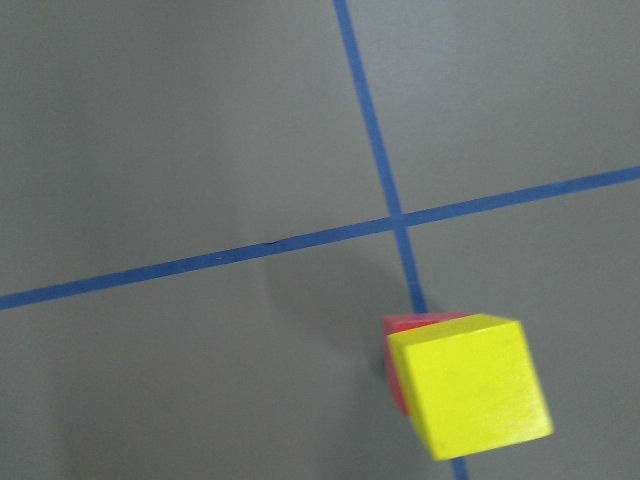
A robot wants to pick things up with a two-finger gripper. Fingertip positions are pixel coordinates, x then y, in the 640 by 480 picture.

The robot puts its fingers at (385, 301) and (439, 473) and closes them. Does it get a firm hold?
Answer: Yes

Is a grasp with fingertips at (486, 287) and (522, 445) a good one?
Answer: Yes

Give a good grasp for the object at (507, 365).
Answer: [[471, 282], [481, 465]]

